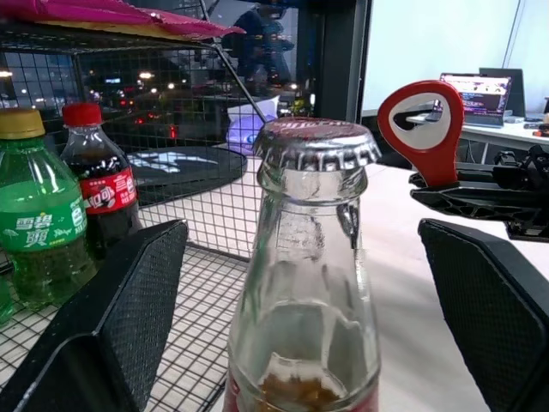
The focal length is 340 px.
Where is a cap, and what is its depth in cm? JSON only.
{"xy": [298, 143], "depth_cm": 8.1}
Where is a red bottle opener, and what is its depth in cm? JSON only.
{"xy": [430, 145], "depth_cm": 22.0}
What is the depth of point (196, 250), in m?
0.370
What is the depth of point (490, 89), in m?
1.471
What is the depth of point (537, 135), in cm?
121.7
